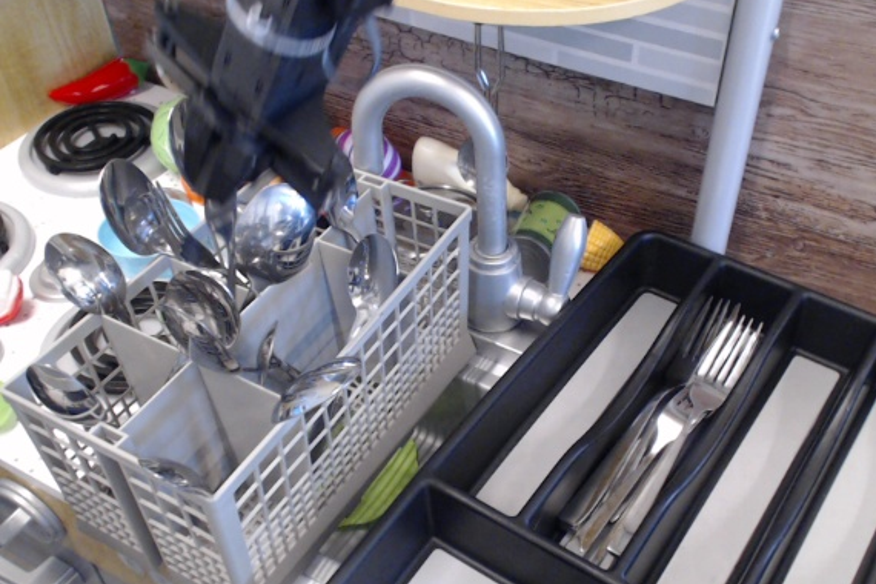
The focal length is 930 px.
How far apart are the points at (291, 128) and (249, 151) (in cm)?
2.1
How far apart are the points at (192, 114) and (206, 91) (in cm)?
1.2
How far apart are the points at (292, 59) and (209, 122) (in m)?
0.058
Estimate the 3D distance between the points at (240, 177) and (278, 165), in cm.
1.8
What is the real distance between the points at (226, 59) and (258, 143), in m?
0.036
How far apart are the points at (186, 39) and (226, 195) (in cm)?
6.7
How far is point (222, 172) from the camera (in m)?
0.397
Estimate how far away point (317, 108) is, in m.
0.385
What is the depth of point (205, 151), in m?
0.406
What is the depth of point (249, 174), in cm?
39.2
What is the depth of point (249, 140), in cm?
38.0
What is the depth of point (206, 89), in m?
0.382
